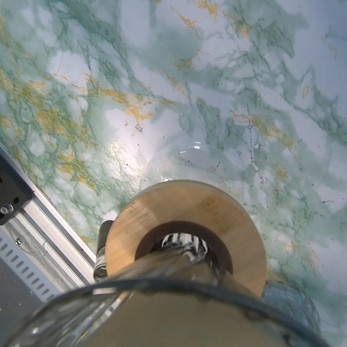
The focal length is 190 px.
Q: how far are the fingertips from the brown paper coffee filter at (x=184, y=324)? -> 0.035 m
